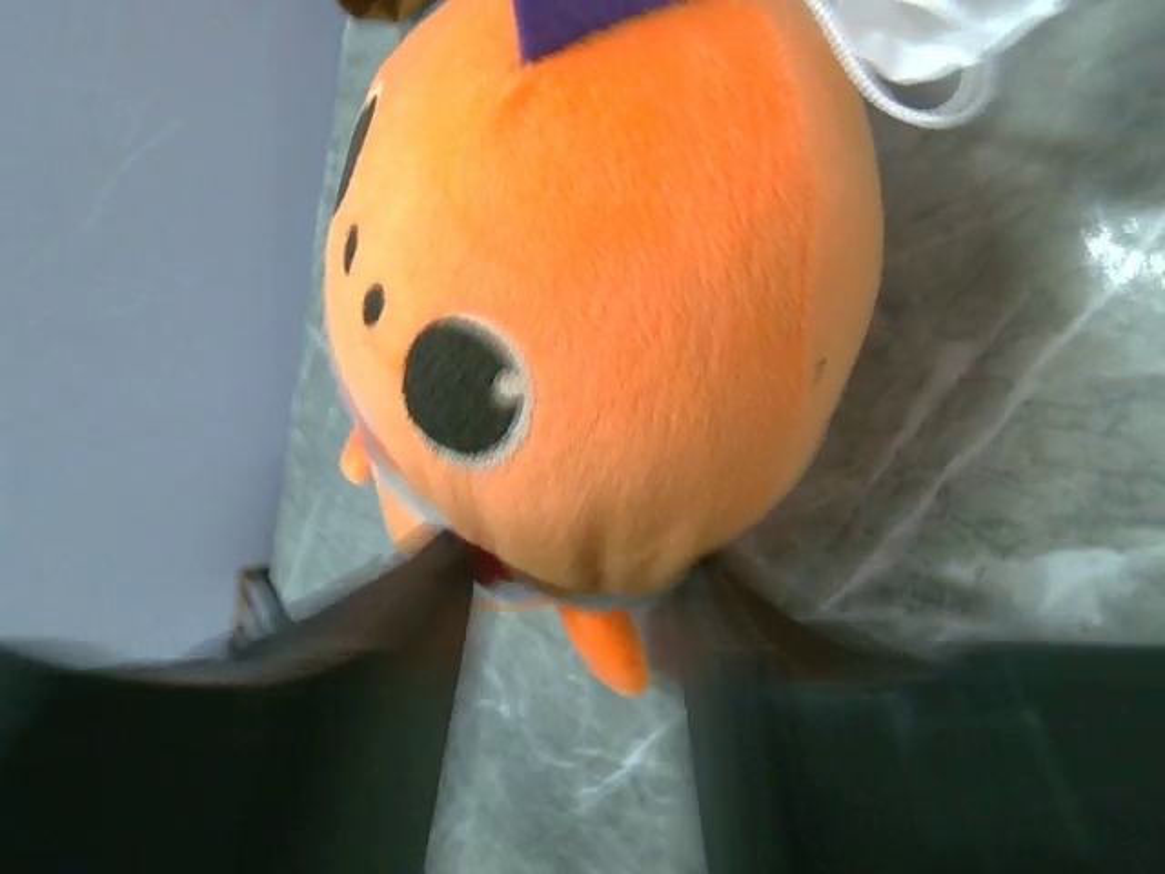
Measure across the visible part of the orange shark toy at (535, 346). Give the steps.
Physical span ≈ 8.4 cm
Opposite edges: (332, 346), (860, 346)
Span in pixels = 860 − 332 = 528 px
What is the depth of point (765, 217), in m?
0.090
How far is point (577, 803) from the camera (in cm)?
23.0
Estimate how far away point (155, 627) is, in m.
0.479
